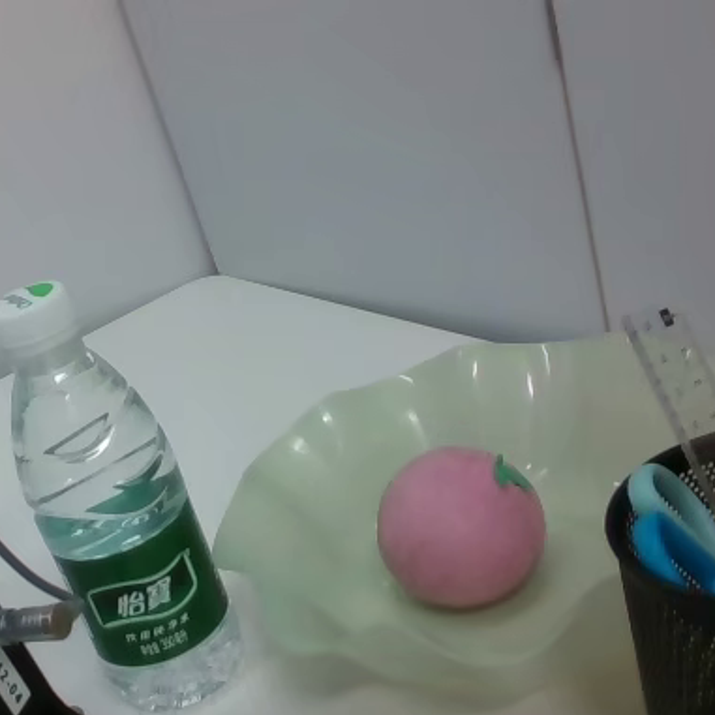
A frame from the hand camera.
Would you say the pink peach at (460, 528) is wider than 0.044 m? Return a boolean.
true
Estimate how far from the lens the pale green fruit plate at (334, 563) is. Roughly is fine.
0.49 m
